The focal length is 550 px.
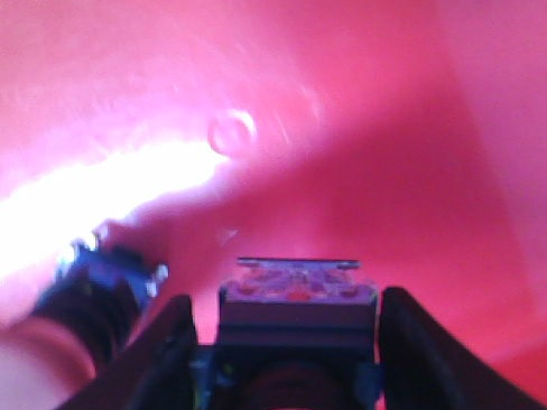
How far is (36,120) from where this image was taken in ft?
0.611

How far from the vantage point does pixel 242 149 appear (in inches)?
7.38

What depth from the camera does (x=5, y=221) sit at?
0.192 m

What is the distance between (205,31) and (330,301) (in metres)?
0.111

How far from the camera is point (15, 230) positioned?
19.3 centimetres

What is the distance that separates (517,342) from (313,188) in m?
0.090

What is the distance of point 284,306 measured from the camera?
0.106 m

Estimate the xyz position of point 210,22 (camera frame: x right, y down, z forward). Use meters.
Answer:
(-0.021, -0.060, 0.180)

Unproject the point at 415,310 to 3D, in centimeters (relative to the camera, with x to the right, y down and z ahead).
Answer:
(2.7, 2.0, 10.7)

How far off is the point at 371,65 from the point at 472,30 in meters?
0.035

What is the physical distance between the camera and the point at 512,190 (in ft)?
0.621

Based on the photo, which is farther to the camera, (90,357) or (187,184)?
(187,184)

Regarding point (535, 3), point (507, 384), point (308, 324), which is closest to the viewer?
point (507, 384)

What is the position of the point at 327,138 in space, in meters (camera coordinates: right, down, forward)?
(0.019, -0.023, 0.187)

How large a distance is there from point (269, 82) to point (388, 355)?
0.118 metres

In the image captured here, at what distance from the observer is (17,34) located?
181 mm

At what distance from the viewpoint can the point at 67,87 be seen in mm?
184

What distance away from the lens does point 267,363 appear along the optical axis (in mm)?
100

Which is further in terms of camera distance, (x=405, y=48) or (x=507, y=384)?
(x=405, y=48)

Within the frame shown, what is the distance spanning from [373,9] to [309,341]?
12.2 centimetres

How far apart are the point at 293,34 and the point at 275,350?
0.116m

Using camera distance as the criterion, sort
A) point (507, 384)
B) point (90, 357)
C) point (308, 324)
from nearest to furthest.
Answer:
point (507, 384) → point (308, 324) → point (90, 357)

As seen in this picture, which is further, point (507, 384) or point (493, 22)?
point (493, 22)
